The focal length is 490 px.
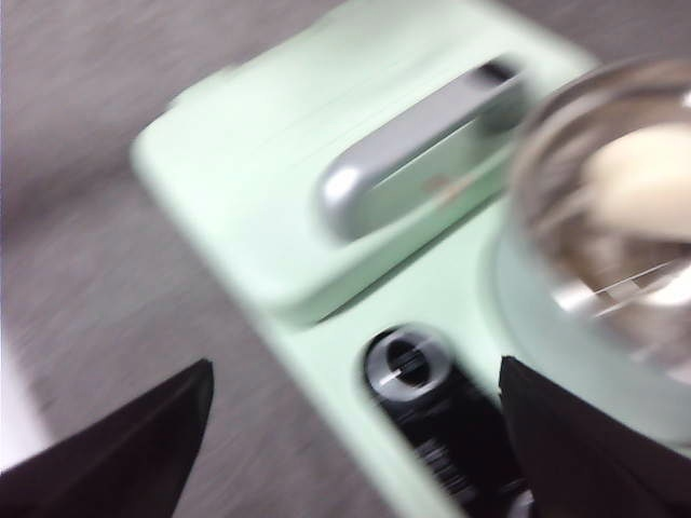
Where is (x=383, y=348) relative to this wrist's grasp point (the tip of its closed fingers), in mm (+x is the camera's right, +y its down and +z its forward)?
(13, 13, 106)

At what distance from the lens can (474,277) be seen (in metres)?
0.265

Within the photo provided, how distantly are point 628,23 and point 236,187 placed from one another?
1.313 ft

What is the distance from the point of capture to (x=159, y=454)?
3.76 inches

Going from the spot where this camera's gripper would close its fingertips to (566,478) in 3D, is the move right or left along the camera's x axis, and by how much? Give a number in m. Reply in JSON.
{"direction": "right", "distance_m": 0.038}

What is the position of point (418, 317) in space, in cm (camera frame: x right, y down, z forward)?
(3.4, 3.2, 25.6)

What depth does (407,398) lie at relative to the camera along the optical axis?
0.713ft

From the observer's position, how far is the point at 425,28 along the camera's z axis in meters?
0.323

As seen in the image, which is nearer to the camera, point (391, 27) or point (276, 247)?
point (276, 247)

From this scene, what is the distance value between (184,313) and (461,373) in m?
0.194

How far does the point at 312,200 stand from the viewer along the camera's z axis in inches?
10.09

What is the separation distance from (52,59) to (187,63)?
0.143m

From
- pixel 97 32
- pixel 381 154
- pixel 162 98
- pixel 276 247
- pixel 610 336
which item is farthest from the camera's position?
pixel 97 32

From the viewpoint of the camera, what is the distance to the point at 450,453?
220 millimetres

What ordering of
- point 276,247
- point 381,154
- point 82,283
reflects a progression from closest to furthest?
point 381,154 < point 276,247 < point 82,283

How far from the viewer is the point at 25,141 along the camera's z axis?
0.428 m

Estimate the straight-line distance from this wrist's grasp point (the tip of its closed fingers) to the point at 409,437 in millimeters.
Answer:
118

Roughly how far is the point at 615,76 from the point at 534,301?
0.108 m

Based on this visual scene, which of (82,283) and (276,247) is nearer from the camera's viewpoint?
(276,247)

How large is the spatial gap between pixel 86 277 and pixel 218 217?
0.157 meters

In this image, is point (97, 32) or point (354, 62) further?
point (97, 32)

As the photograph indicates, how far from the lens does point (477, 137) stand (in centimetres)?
26.4

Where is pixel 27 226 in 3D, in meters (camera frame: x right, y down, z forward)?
(-0.254, -0.024, 0.380)

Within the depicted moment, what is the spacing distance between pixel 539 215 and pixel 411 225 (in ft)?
0.211

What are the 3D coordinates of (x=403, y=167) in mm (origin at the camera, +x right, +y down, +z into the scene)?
(25, -46, 247)

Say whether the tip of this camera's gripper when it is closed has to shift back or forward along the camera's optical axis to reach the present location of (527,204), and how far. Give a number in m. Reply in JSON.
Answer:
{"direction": "forward", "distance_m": 0.068}

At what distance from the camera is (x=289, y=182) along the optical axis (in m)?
0.264
